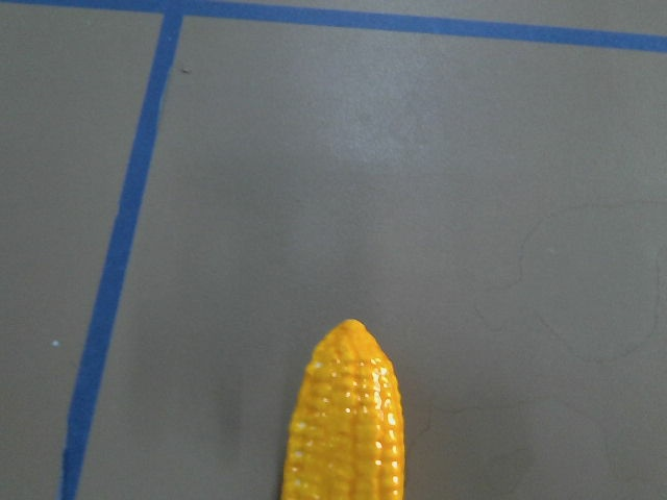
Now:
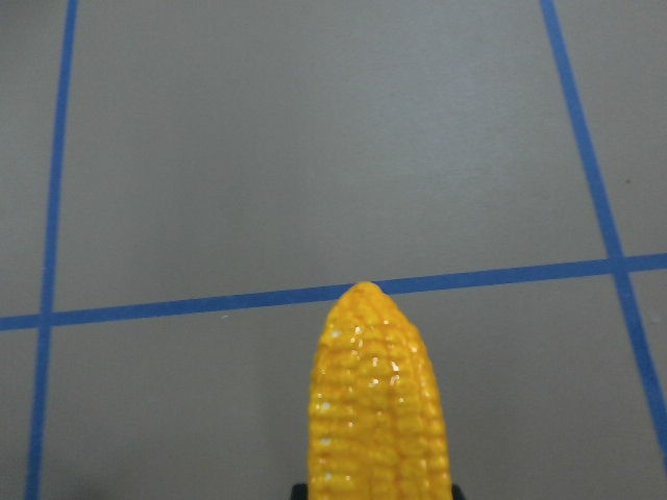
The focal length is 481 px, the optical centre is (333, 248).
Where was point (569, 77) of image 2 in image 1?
out of view
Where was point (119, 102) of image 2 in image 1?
out of view
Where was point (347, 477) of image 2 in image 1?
moved
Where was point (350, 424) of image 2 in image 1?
moved
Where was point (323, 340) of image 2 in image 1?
moved
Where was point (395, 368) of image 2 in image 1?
moved
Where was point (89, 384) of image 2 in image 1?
out of view
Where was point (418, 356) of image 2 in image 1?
moved
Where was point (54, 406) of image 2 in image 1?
out of view
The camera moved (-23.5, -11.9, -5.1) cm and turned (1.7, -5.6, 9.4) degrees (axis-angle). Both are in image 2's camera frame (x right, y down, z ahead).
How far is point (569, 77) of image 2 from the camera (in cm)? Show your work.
Match in image 1: out of view, so can't triangulate
Estimated depth ≈ 34.5 cm
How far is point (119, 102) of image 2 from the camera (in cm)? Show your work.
Match in image 1: out of view, so can't triangulate
Estimated depth ≈ 38.0 cm
